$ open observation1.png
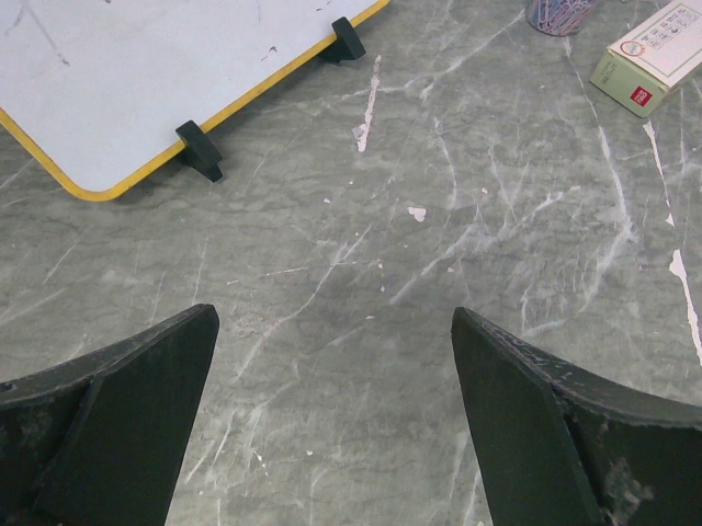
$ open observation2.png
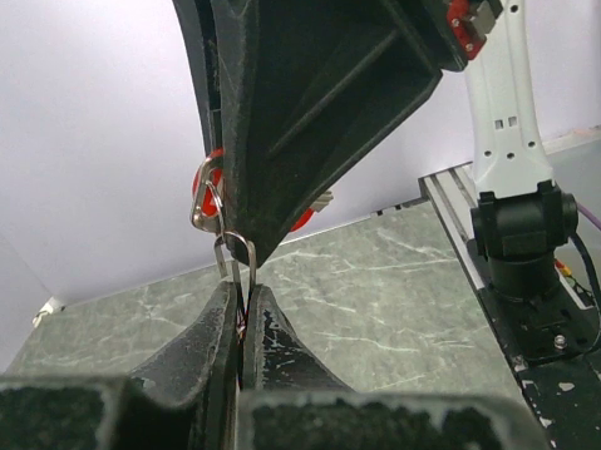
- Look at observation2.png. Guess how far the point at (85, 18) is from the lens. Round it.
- 26 inches.
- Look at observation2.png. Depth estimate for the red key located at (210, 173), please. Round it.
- 6 inches.
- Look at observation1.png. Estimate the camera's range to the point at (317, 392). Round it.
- 10 inches.
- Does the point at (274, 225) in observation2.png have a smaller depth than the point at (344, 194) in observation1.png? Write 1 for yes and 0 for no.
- 1
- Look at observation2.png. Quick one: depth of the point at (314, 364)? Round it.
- 3 inches.
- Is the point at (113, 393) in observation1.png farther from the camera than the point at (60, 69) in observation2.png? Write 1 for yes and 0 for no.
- 0
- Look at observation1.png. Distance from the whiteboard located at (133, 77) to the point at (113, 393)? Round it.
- 10 inches.
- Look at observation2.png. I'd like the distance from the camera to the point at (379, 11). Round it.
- 5 inches.
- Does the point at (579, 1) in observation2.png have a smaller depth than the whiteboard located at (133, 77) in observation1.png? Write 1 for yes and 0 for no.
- 0
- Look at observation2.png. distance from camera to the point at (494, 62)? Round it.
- 16 inches.
